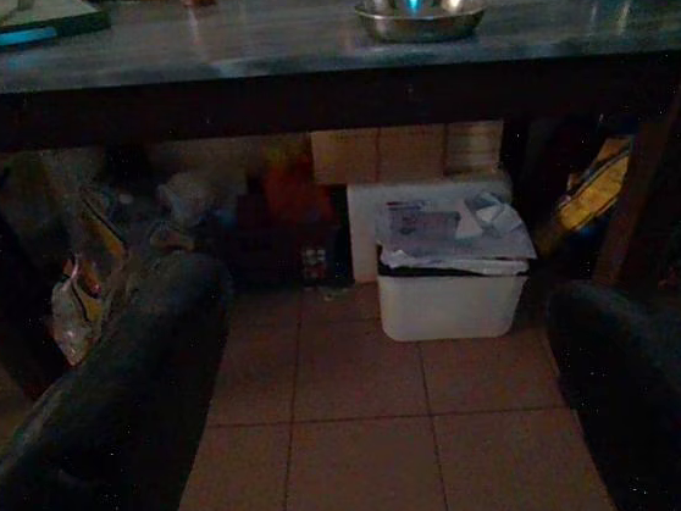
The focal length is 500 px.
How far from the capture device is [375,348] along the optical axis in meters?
1.100

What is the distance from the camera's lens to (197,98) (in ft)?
1.741

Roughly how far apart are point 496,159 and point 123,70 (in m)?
0.820

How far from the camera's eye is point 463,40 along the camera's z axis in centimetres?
51.5

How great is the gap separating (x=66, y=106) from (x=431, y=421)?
78.5 centimetres

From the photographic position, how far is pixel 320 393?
3.336ft

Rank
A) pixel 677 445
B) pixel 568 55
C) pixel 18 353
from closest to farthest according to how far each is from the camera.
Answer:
pixel 677 445 < pixel 568 55 < pixel 18 353

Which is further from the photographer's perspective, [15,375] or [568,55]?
[15,375]

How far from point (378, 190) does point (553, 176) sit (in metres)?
0.396

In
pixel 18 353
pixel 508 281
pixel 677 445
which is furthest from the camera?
pixel 508 281

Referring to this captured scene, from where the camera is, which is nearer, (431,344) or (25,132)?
(25,132)

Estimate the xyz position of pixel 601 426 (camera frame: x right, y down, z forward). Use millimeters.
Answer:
(44, 29, 81)

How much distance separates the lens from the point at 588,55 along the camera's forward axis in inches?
19.88

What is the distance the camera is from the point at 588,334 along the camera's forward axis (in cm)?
8.5

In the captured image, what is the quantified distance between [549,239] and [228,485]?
0.812 meters

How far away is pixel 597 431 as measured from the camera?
3.25 inches

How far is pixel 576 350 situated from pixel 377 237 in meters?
0.928

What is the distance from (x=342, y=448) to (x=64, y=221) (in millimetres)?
794

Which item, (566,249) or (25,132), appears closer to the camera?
(25,132)

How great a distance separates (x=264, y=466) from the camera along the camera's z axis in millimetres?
905

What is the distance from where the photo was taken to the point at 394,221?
1.035 metres

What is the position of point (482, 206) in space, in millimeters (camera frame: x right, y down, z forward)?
(298, -102, 1031)

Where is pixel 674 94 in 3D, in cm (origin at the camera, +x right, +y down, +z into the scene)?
(37.9, -18.3, 54.6)
